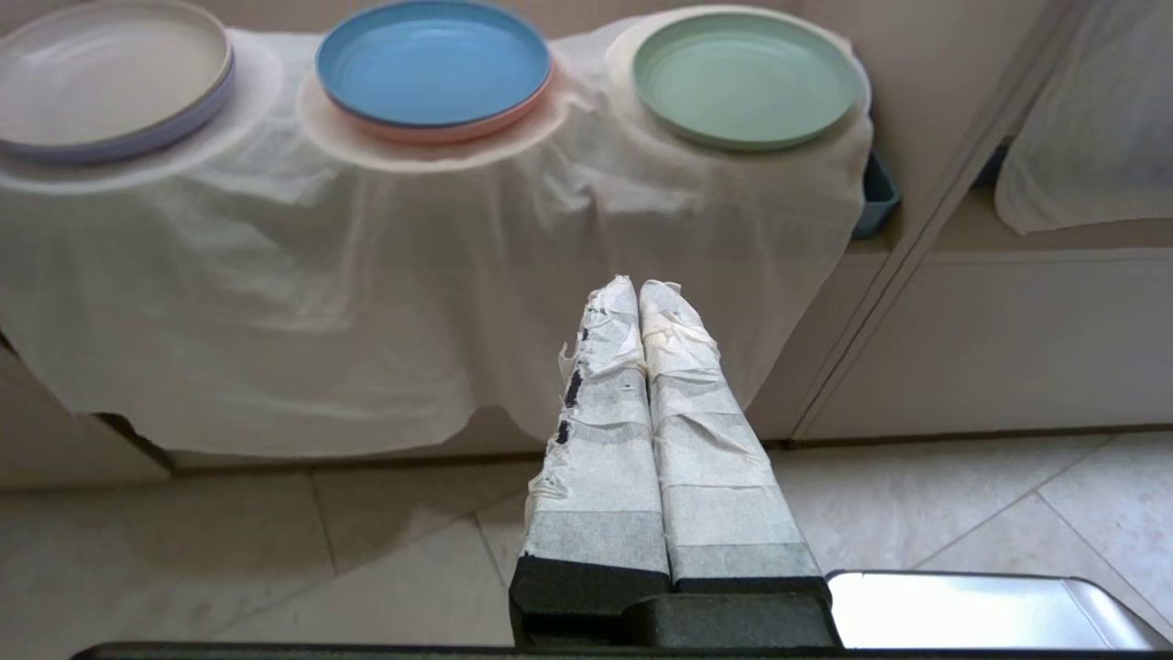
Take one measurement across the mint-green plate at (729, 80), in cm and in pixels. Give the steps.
Real span: about 20.6 cm
Opposite edges: (633, 70), (864, 95)
Apparent span = sqrt((864 - 633)^2 + (95 - 70)^2) = 232 px
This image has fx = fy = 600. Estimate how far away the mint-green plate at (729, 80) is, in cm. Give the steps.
Depth = focal length * real span / apparent span = 600 * 20.6 / 232 = 53.3 cm
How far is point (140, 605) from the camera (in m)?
0.71
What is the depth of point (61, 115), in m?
0.48
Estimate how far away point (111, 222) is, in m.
0.45
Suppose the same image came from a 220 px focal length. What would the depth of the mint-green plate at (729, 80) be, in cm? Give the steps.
Depth = focal length * real span / apparent span = 220 * 20.6 / 232 = 19.5 cm
